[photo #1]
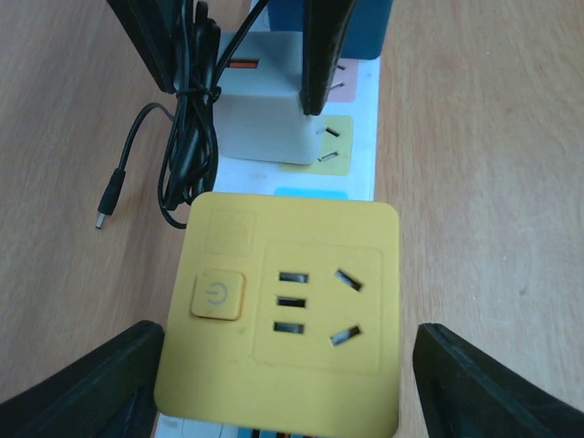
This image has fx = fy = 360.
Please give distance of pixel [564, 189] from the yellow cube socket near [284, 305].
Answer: 17.8 cm.
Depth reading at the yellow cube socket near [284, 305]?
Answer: 9.0 cm.
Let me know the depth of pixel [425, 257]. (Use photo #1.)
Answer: 17.9 cm.
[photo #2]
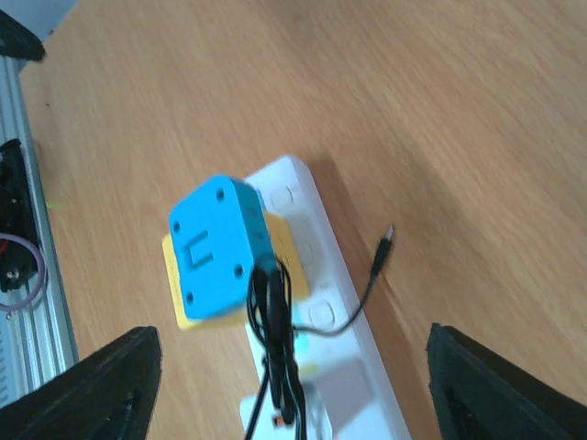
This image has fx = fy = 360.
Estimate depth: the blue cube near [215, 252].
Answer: 17.2 cm.
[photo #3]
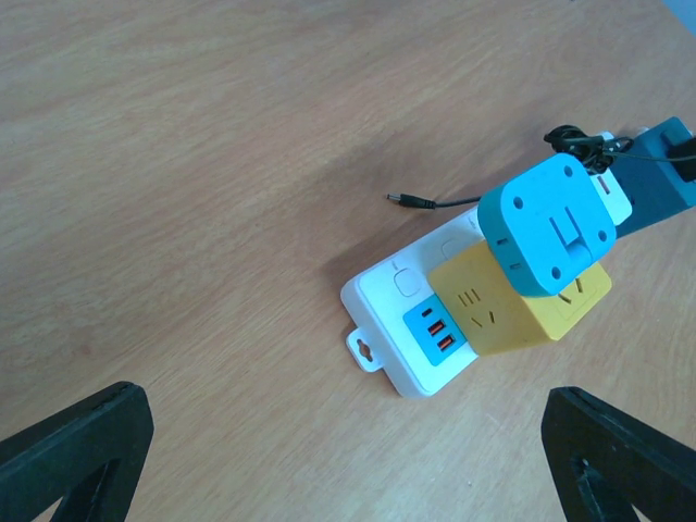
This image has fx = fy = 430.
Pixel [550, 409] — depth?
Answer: 9.1 cm.
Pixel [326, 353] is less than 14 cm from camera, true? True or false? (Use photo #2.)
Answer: False.
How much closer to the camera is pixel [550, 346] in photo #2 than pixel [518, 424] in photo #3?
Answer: 8.5 cm.
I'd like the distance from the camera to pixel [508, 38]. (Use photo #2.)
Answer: 22.9 cm.
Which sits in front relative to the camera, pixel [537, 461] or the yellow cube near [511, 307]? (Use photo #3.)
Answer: The yellow cube near [511, 307].
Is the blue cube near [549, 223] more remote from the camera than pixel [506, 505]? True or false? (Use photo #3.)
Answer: False.
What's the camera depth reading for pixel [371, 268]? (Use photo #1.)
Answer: 9.1 cm.
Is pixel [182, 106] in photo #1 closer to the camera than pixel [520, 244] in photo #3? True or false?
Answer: True.
